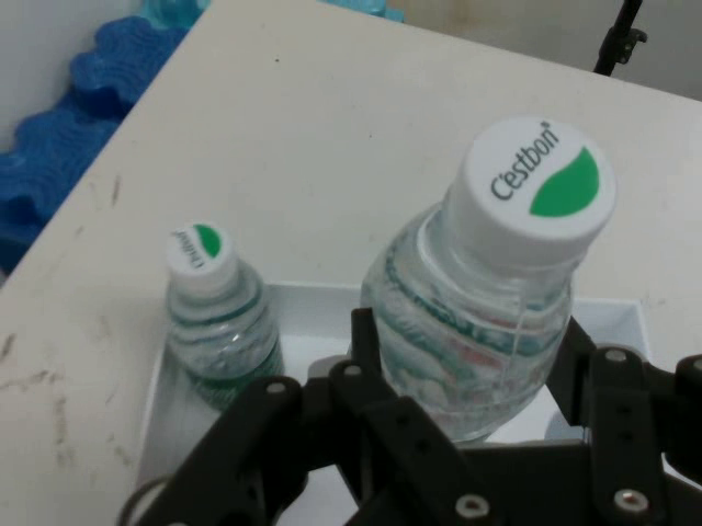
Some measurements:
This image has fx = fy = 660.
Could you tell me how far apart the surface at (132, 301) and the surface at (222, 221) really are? About 9.2 cm.
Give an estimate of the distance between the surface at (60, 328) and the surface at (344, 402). About 40.3 cm.
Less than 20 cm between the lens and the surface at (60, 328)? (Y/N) N.
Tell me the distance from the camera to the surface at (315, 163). About 55.8 cm.
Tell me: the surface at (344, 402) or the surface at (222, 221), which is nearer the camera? The surface at (344, 402).
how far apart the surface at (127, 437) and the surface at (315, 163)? About 25.9 cm.
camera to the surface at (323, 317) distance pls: About 44.8 cm.
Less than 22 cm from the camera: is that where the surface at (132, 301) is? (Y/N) N.
